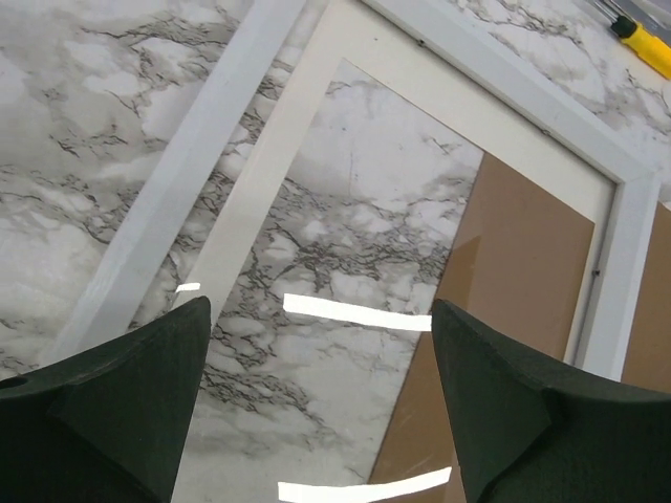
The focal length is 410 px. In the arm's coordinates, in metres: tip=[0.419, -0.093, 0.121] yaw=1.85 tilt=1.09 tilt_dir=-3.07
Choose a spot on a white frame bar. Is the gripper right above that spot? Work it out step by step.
White frame bar: pixel (108, 304)
Where the gripper would land: (262, 316)
Gap right in the picture ≈ -0.082 m
Gap up in the picture ≈ 0.006 m
Picture right, in the arm's axes = (cos(yaw), sin(yaw)) = (cos(1.85), sin(1.85)) = (-0.276, 0.961)
Picture up, in the arm's axes = (-sin(yaw), cos(yaw)) = (-0.961, -0.276)
Move = gap right × picture right + gap up × picture up = -0.082 × (-0.276, 0.961) + 0.006 × (-0.961, -0.276) = (0.017, -0.080) m
Target = tip + move = (0.419, -0.093) + (0.017, -0.080) = (0.436, -0.173) m
Distance to move = √(0.017² + (-0.080)²) = 0.082 m
Lined up (within 0.02 m)? 0.082 ≥ 0.02, so no
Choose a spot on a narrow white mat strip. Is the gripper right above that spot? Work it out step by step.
Narrow white mat strip: pixel (299, 304)
Where the gripper would land: (262, 316)
Gap right in the picture ≈ 0.022 m
Gap up in the picture ≈ 0.008 m
Picture right, in the arm's axes = (cos(yaw), sin(yaw)) = (cos(1.85), sin(1.85)) = (-0.276, 0.961)
Picture up, in the arm's axes = (-sin(yaw), cos(yaw)) = (-0.961, -0.276)
Move = gap right × picture right + gap up × picture up = 0.022 × (-0.276, 0.961) + 0.008 × (-0.961, -0.276) = (-0.014, 0.019) m
Target = tip + move = (0.419, -0.093) + (-0.014, 0.019) = (0.405, -0.074) m
Distance to move = √((-0.014)² + 0.019²) = 0.024 m
Lined up (within 0.02 m)? 0.024 ≥ 0.02, so no
